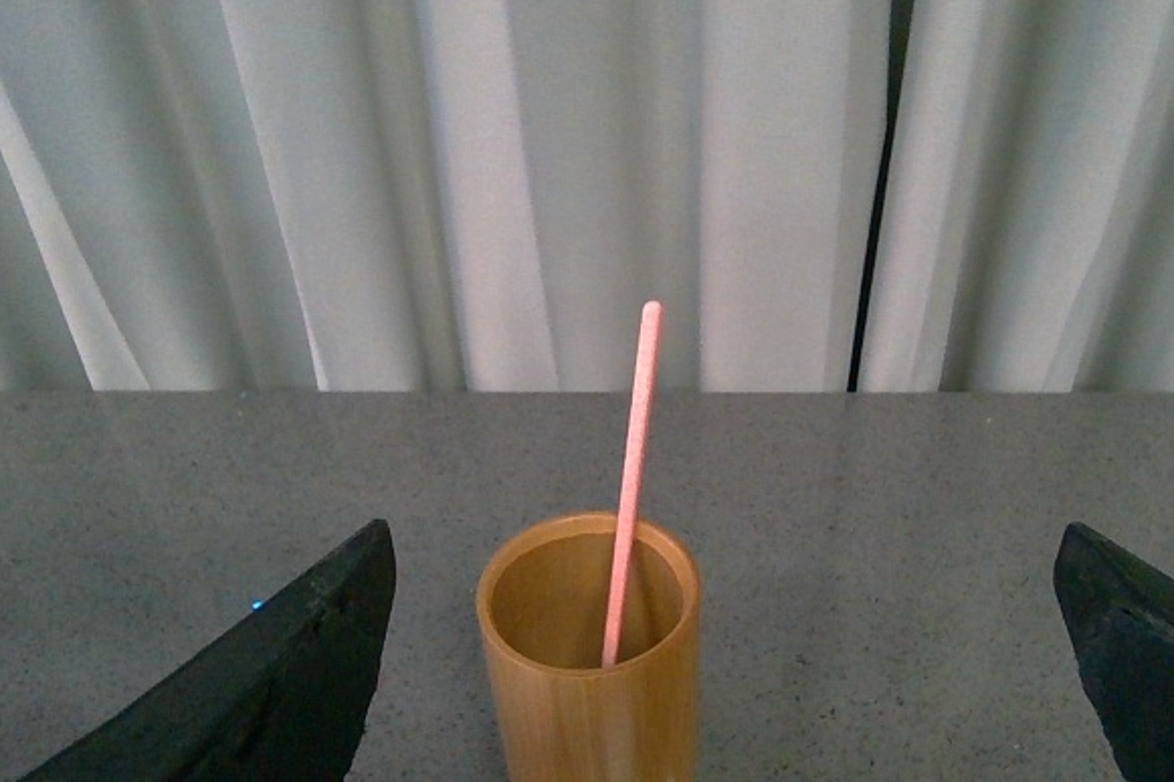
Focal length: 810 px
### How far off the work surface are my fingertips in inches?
About 10.7 inches.

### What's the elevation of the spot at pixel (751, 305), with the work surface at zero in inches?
About 3.3 inches.

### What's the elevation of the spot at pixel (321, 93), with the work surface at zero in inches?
About 9.9 inches.

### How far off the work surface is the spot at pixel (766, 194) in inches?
About 6.9 inches.

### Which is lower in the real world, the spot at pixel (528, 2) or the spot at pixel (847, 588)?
The spot at pixel (847, 588).

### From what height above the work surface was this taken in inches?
About 13.3 inches.

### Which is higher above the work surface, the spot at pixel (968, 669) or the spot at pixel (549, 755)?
The spot at pixel (549, 755).

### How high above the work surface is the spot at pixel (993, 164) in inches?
About 7.4 inches.

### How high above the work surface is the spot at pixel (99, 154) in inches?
About 8.4 inches.

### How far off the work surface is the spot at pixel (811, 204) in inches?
About 6.6 inches.

